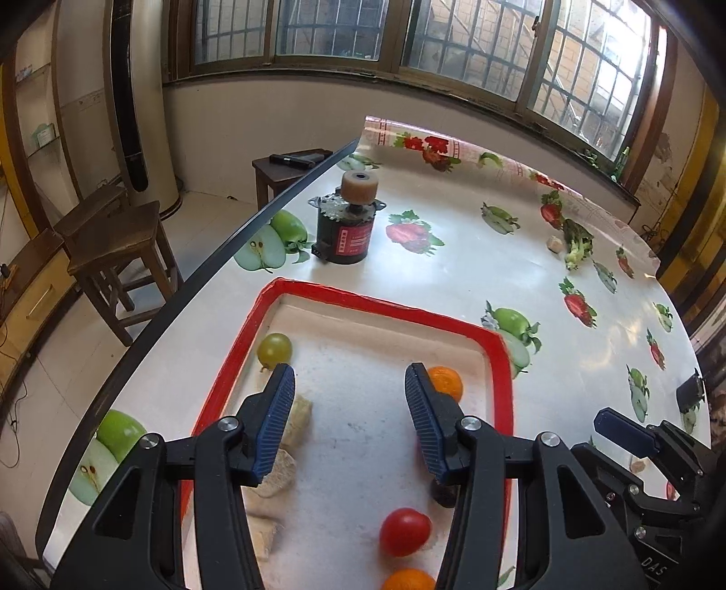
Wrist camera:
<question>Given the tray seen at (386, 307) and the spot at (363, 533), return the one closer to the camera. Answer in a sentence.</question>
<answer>The spot at (363, 533) is nearer the lens.</answer>
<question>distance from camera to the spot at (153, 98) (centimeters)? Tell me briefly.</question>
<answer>98.7 cm, roughly.</answer>
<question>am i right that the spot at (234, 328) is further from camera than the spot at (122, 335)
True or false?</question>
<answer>False.</answer>
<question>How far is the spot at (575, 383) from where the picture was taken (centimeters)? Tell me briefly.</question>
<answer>22.1 cm from the camera.</answer>
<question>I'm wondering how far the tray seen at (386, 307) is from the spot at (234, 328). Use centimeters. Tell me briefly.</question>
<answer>Somewhere around 12.5 cm.</answer>
